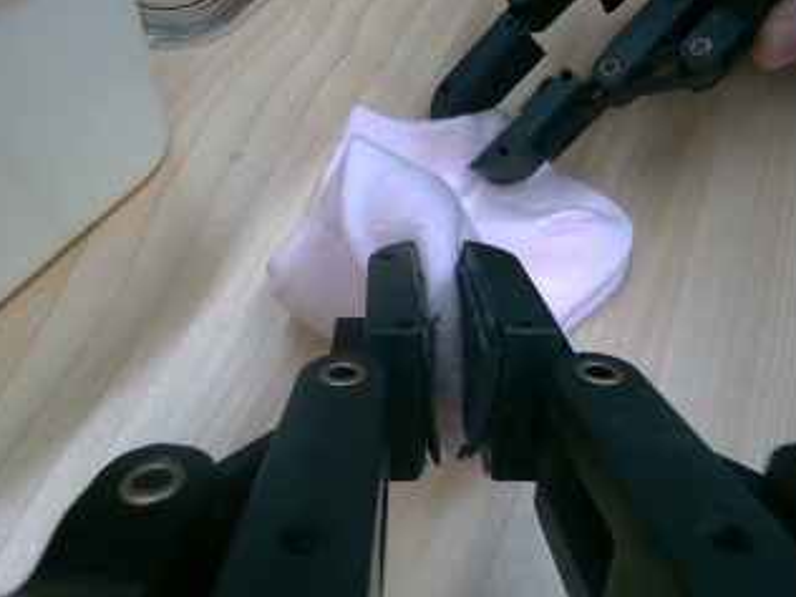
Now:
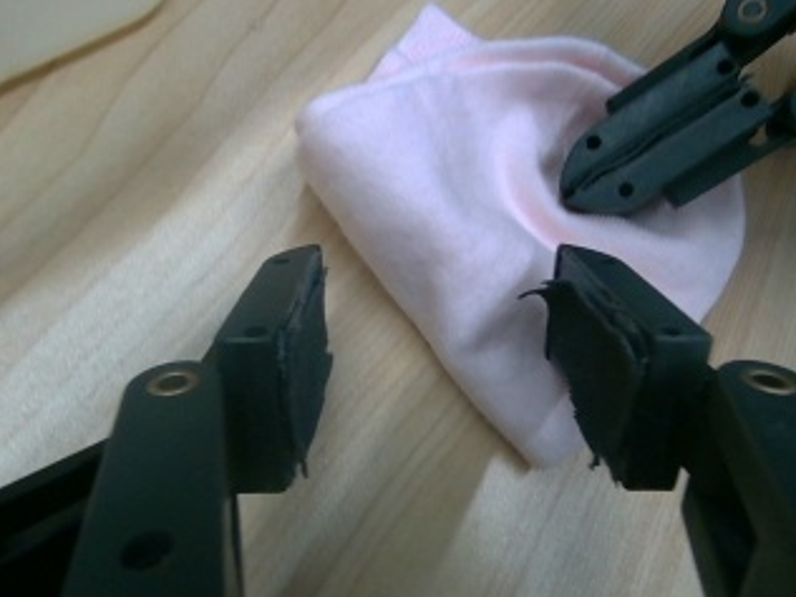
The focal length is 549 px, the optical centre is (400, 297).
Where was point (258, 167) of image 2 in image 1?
[253, 272]
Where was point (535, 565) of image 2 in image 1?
[503, 544]
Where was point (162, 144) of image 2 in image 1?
[180, 270]
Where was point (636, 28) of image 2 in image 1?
hidden
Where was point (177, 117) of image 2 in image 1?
[188, 245]
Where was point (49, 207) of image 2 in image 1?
[108, 335]
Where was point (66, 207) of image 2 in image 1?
[120, 333]
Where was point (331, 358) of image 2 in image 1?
hidden
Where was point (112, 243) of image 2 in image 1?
[156, 353]
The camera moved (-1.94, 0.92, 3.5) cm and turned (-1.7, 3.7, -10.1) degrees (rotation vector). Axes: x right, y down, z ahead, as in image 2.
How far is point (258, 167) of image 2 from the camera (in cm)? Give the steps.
Match in image 1: (253, 272)
Lens distortion: small
Without the rotation = (253, 272) rotated by (1.7, -3.7, 10.1) degrees = (222, 226)
Parallax in y = 226 − 167 = 59 px
Pixels from centre = 226 − 297 = -71 px
Depth = (focal length × move down − pixels from centre × move ahead) ÷ parallax = (549 × 0.92 − (-71) × 3.5) ÷ 59 = (505.08 − (-248.5)) ÷ 59 = 753.58 ÷ 59 = 12.8 cm
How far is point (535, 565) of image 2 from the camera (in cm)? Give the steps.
Match in image 1: (503, 544)
Lens distortion: small
Without the rotation = (503, 544) rotated by (1.7, -3.7, 10.1) degrees = (423, 534)
Parallax in x = 423 − 535 = -112 px
Pixels from centre = 423 − 400 = 23 px
Depth = (focal length × move right − pixels from centre × move ahead) ÷ parallax = (549 × (-1.94) − 23 × 3.5) ÷ (-112) = (-1065.06 − 80.5) ÷ (-112) = -1145.56 ÷ (-112) = 10.2 cm
